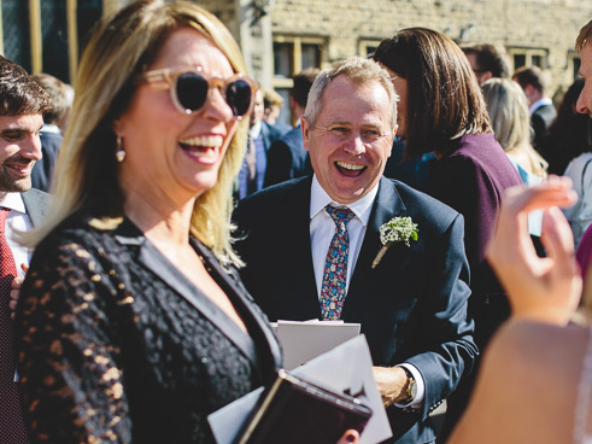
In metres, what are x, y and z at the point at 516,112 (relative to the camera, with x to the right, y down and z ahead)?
(1.38, -0.69, 5.27)

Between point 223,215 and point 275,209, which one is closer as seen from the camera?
point 223,215

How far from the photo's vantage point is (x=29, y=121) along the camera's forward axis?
10.2 ft

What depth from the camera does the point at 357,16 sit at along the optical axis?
17239 millimetres

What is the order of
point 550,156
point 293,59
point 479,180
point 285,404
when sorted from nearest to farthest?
point 285,404, point 479,180, point 550,156, point 293,59

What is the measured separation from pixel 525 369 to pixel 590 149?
4894 mm

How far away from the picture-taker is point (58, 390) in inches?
60.2

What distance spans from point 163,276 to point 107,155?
1.08 ft

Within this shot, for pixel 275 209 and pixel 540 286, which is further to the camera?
pixel 275 209

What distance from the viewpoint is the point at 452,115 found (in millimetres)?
3771

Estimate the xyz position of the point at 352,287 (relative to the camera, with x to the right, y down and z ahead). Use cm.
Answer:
(19, 22, 285)

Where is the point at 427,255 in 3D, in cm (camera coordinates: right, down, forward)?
(45, 11, 287)

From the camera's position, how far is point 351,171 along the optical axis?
3001mm

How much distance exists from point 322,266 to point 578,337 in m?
1.74

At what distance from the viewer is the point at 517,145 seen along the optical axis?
5.23 metres

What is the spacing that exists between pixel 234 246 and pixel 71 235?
1425 millimetres

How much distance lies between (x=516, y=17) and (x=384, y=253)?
1852cm

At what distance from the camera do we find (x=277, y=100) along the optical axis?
397 inches

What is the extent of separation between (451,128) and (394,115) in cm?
71

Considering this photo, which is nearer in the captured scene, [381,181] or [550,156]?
[381,181]

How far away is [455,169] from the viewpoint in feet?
11.9

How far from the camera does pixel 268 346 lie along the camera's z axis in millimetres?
1867

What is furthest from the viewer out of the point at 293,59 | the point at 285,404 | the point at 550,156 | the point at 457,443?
the point at 293,59
